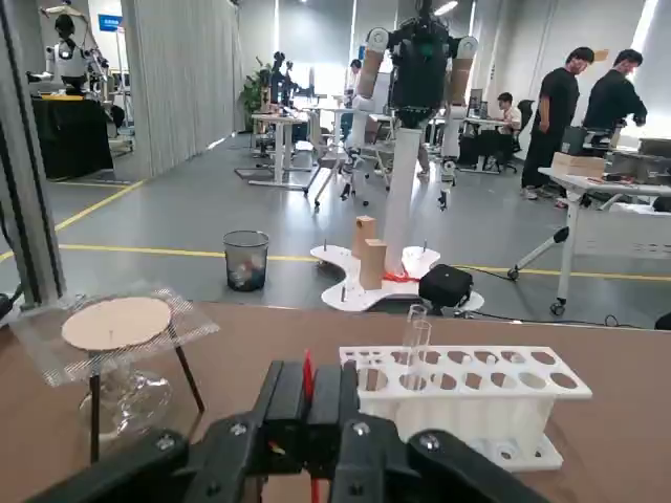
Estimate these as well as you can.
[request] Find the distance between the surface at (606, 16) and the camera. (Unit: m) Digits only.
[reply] 5.636
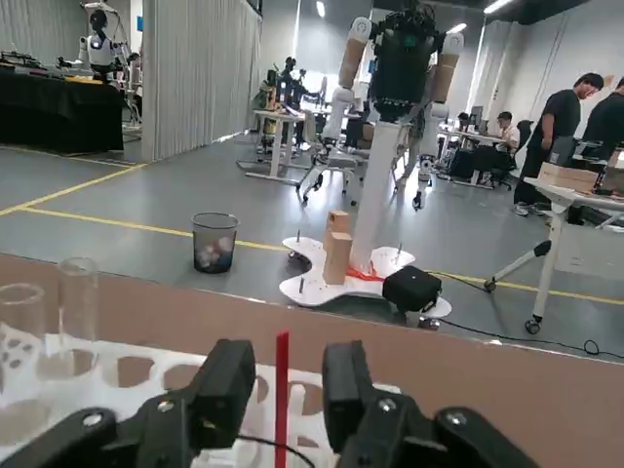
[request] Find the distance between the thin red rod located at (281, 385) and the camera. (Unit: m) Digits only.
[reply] 0.149
